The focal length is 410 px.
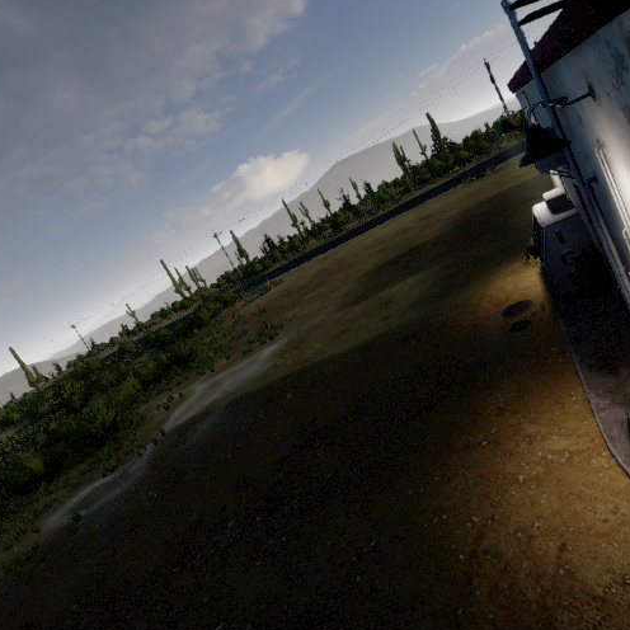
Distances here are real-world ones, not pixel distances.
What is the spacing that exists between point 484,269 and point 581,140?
26.9ft

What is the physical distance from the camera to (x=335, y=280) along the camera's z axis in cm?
2438

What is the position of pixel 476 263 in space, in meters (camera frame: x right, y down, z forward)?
(5.39, -1.75, 13.27)

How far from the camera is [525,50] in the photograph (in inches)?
180

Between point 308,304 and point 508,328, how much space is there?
49.6 ft

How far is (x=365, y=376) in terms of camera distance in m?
10.2

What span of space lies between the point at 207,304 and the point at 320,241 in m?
18.8

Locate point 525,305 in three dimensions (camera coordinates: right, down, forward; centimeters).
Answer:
(458, -23, 874)

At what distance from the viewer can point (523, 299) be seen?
9.04 m

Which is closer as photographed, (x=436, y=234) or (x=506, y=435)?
(x=506, y=435)

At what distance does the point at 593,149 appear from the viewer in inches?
160

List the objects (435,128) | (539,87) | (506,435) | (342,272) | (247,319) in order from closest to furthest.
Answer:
(539,87) → (506,435) → (342,272) → (247,319) → (435,128)

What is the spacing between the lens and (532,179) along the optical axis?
20034 mm

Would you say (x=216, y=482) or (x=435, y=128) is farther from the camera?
(x=435, y=128)

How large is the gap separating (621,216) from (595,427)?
259 centimetres

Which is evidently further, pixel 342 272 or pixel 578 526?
pixel 342 272

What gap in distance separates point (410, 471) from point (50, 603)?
27.1 feet

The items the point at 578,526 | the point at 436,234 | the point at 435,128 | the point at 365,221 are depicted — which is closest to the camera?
the point at 578,526

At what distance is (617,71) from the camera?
247 cm

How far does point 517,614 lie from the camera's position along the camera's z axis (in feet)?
12.5

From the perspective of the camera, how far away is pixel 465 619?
4.04 meters

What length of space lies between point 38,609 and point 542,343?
11.4m

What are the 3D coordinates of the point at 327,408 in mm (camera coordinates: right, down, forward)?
(289, 2179, 9897)
